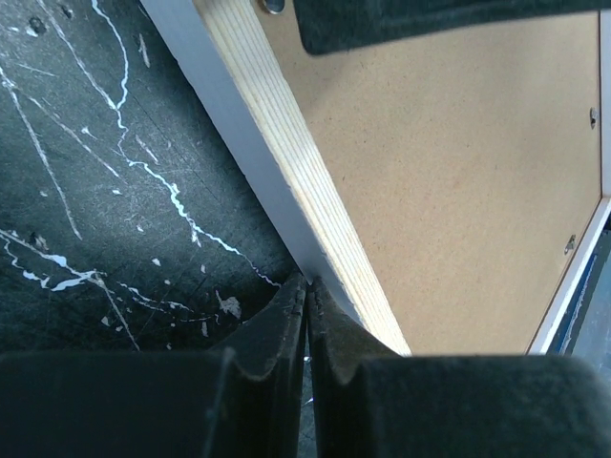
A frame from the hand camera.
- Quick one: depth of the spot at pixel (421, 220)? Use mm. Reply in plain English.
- It's about 188 mm away.
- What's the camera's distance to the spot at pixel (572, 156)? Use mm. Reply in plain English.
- It's 331 mm away.
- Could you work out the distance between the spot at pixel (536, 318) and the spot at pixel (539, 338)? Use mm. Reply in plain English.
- Roughly 16 mm in a straight line.
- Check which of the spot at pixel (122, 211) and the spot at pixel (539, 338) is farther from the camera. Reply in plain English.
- The spot at pixel (539, 338) sits farther back.
